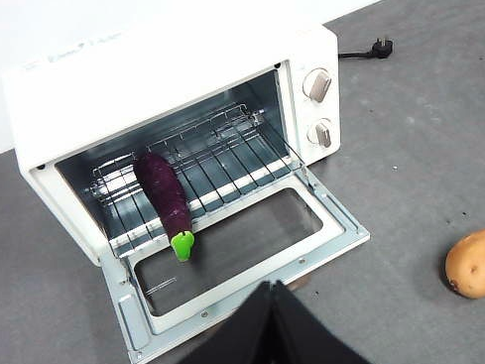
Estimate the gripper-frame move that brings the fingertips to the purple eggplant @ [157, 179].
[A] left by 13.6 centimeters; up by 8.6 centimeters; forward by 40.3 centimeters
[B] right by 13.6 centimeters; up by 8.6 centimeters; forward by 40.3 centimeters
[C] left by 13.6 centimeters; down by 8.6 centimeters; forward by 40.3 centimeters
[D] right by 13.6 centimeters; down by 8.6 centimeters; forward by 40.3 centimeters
[C]
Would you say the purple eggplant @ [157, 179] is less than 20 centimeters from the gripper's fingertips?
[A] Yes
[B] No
[B]
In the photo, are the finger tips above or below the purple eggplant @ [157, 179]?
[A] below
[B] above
[A]
